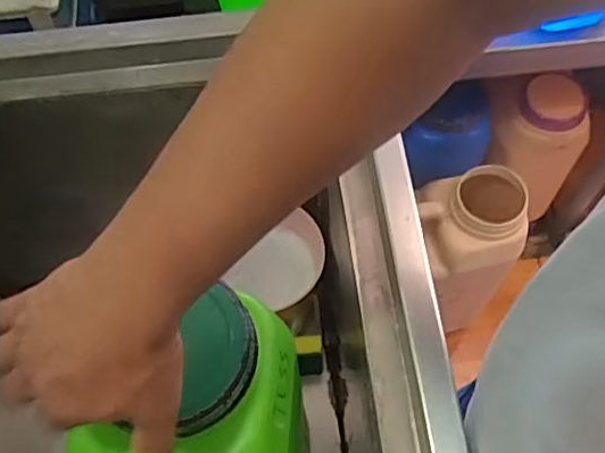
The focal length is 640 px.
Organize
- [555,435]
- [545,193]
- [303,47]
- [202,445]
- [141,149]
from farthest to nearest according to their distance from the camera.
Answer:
[545,193], [141,149], [202,445], [555,435], [303,47]

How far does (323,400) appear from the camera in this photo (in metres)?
0.930

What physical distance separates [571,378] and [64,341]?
0.259m

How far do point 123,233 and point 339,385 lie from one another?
0.620 metres

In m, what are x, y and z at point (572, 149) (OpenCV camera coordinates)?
(0.504, -0.138, 1.218)

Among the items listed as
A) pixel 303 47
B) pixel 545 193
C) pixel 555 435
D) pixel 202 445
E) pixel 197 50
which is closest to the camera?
pixel 303 47

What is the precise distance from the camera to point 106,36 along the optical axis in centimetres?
59.8

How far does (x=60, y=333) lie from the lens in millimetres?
326

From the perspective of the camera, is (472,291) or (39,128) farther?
(472,291)

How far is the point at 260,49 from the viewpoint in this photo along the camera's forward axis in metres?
0.275

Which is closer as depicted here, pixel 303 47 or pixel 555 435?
pixel 303 47

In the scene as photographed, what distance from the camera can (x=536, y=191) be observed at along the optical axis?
1.339 metres

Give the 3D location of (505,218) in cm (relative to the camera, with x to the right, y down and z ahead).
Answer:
(33.4, -0.9, 105.9)

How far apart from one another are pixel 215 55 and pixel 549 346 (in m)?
0.411

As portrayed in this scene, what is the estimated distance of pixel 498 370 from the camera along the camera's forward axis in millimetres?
374

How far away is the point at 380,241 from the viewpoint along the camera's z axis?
1.661ft

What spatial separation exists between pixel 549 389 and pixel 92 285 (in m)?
0.239

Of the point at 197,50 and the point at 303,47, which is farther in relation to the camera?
the point at 197,50

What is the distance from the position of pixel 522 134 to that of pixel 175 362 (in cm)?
101.5

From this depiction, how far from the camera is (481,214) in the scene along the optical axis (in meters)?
1.064

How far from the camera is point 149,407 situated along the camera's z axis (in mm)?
335

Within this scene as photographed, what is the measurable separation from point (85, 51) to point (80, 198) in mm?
423

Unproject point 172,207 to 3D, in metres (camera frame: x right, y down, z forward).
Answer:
(-0.059, -0.008, 0.290)
